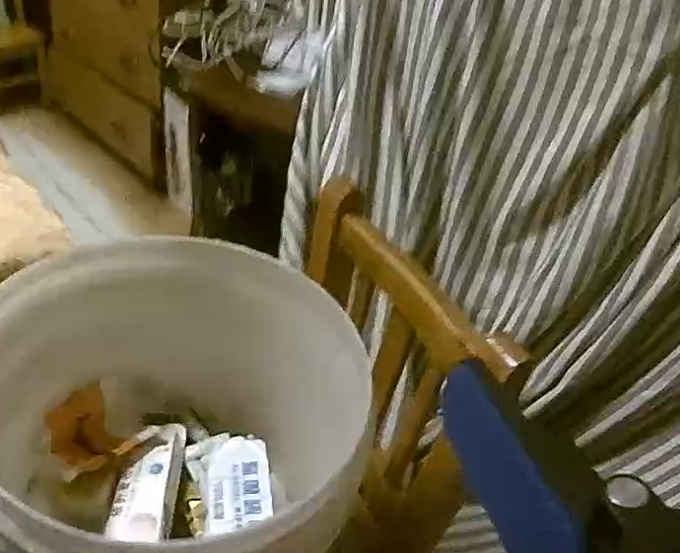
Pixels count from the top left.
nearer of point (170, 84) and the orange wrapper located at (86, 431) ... the orange wrapper located at (86, 431)
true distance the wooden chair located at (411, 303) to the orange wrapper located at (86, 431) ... 27.3 centimetres
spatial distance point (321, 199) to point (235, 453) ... 22.2 centimetres
